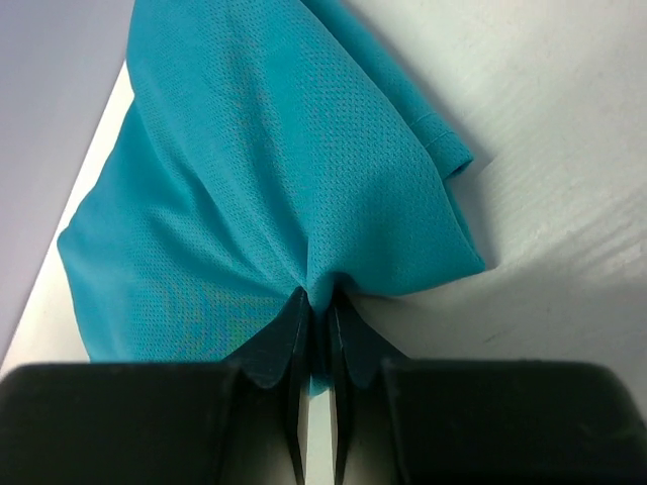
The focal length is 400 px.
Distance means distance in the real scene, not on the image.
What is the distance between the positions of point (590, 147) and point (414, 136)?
4.4 centimetres

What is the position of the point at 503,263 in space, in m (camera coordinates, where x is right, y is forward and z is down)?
(0.050, 0.109, 0.006)

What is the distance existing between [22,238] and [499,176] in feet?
1.609

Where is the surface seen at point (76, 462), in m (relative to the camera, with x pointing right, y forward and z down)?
(-0.018, 0.028, 0.016)

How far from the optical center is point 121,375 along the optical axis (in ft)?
0.107

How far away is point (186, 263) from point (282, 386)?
0.108 meters

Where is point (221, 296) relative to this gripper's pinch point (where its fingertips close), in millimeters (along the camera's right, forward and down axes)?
(-35, 1, 2)

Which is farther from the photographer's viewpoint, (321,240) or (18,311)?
(18,311)

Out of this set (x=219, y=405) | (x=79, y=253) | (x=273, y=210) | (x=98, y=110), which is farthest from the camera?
(x=98, y=110)

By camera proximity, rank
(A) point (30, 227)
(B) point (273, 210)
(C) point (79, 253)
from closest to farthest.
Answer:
(B) point (273, 210)
(C) point (79, 253)
(A) point (30, 227)

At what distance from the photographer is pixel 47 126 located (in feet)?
1.083

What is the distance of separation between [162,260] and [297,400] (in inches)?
3.96

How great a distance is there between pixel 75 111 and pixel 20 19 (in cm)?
7.9

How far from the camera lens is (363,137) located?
11.9 centimetres

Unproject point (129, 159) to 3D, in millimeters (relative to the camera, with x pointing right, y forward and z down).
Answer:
(-92, 191, -40)

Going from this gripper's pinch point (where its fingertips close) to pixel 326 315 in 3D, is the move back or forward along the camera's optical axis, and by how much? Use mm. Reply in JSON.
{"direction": "back", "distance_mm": 26}

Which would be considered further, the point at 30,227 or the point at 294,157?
the point at 30,227

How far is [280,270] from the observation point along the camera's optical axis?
0.454ft

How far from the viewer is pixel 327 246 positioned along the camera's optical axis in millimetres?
118

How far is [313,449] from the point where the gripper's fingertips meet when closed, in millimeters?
65

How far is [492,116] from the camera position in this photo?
0.112 meters

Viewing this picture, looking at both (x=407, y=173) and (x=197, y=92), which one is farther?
(x=197, y=92)

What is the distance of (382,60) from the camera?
13.4cm

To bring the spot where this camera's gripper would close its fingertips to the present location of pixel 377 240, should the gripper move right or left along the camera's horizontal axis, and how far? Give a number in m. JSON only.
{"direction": "right", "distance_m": 0.020}

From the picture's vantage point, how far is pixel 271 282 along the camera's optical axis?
0.143 m

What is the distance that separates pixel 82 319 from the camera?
198 mm

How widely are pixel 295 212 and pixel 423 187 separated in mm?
44
